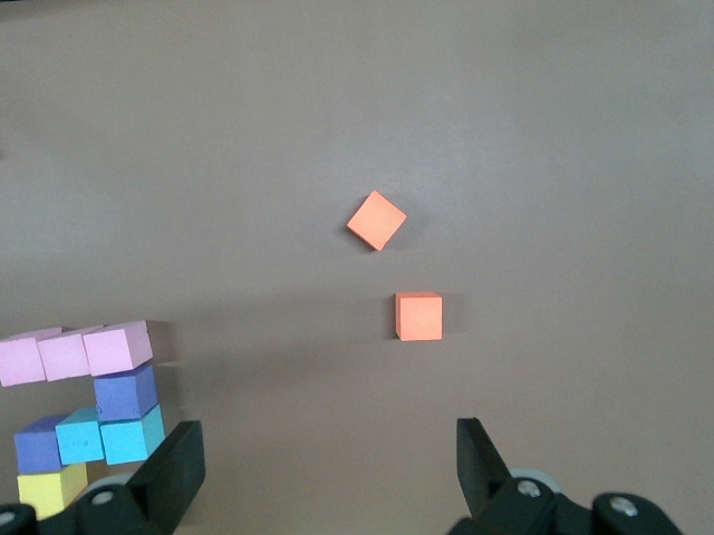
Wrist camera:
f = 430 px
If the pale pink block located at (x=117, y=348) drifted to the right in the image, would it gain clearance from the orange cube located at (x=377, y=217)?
No.
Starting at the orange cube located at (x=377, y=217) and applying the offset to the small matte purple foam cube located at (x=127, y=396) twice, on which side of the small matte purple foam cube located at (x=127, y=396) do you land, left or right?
Left.
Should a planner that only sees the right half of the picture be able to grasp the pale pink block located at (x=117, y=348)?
No.
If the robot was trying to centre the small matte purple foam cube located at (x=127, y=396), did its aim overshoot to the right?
Yes.
